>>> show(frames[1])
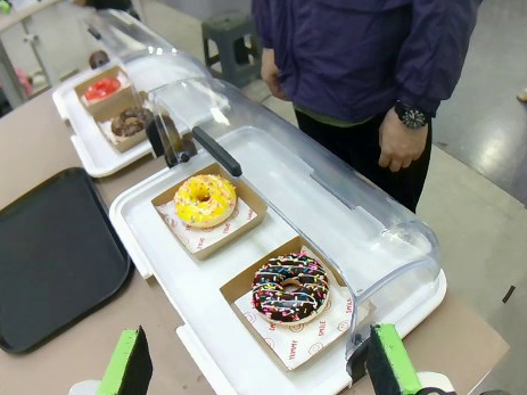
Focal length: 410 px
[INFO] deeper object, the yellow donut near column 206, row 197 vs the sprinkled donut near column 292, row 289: the yellow donut
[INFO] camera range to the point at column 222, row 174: 664 millimeters
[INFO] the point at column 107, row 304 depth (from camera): 550 millimeters
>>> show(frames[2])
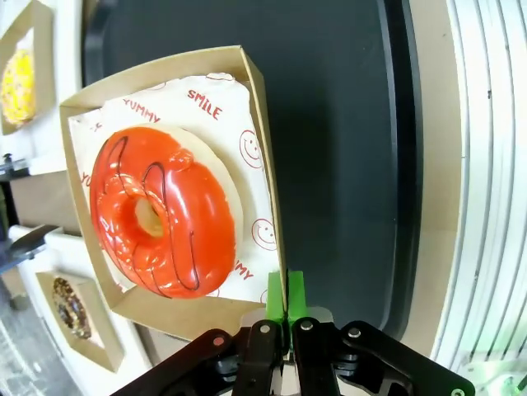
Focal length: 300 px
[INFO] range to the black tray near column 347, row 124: 176 millimeters
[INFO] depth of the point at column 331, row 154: 184 millimeters
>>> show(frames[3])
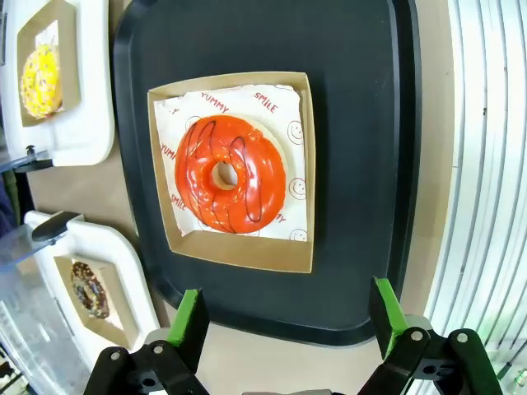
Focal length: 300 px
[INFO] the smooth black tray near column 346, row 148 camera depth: 213 millimeters
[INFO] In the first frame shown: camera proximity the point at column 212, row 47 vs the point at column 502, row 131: the point at column 502, row 131
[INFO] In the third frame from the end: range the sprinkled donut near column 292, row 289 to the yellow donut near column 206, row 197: 223 millimeters
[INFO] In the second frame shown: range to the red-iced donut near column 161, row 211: 121 millimeters
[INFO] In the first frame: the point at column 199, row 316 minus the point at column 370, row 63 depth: -144 millimeters
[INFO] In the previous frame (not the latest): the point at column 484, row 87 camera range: 225 millimeters
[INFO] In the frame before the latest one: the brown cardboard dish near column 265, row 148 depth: 113 millimeters
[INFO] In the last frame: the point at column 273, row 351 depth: 306 millimeters
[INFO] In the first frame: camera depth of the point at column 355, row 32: 621 millimeters
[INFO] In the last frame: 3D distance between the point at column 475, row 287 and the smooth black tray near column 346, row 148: 300 millimeters
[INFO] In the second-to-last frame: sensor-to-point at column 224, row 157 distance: 128 millimeters
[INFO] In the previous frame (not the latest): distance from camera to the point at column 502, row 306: 278 millimeters
